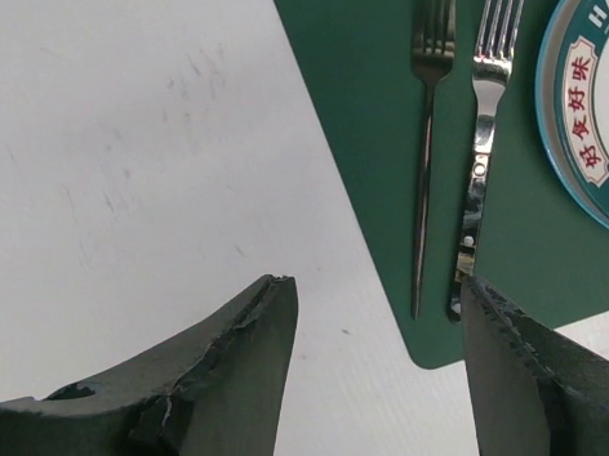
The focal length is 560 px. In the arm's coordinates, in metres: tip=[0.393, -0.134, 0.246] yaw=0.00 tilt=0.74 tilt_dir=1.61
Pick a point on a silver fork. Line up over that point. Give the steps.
Silver fork: pixel (492, 59)
Spot straight below the gripper: (391, 193)
Offset right in the picture ≈ 0.063 m
Offset up in the picture ≈ 0.087 m
Picture right, in the arm's axes = (cos(yaw), sin(yaw)) = (cos(0.00), sin(0.00)) = (1.000, 0.000)
Picture up, in the arm's axes = (-sin(yaw), cos(yaw)) = (0.000, 1.000)
Move = offset right × picture right + offset up × picture up = 0.063 × (1.000, 0.000) + 0.087 × (0.000, 1.000) = (0.063, 0.087) m
Goal = tip + move = (0.393, -0.134) + (0.063, 0.087) = (0.456, -0.047) m
Length of the move = √(0.063² + 0.087²) = 0.107 m
Lined up before the move (within 0.02 m)? 0.107 ≥ 0.02, so no
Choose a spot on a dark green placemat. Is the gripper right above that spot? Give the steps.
Dark green placemat: pixel (572, 272)
Spot straight below the gripper: (391, 193)
Offset right in the picture ≈ 0.122 m
Offset up in the picture ≈ -0.052 m
Picture right, in the arm's axes = (cos(yaw), sin(yaw)) = (cos(0.00), sin(0.00)) = (1.000, 0.000)
Picture up, in the arm's axes = (-sin(yaw), cos(yaw)) = (0.000, 1.000)
Move = offset right × picture right + offset up × picture up = 0.122 × (1.000, 0.000) + (-0.052) × (0.000, 1.000) = (0.122, -0.052) m
Goal = tip + move = (0.393, -0.134) + (0.122, -0.052) = (0.515, -0.186) m
Length of the move = √(0.122² + (-0.052)²) = 0.133 m
Lined up (within 0.02 m)? 0.133 ≥ 0.02, so no
